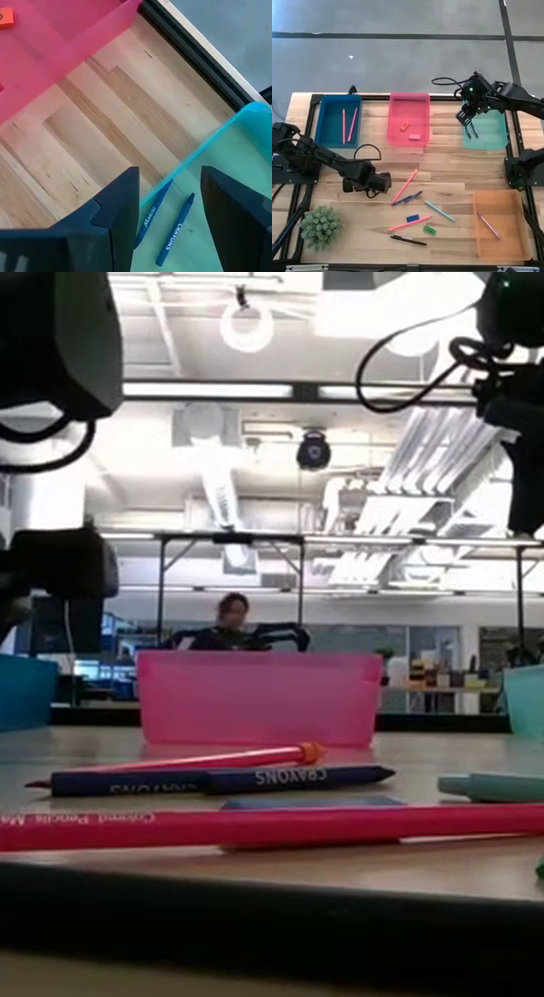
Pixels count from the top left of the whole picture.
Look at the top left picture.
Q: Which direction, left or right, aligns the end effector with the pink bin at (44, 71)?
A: left
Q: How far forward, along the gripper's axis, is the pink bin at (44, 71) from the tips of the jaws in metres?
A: 0.165
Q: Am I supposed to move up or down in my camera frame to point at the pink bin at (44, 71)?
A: up
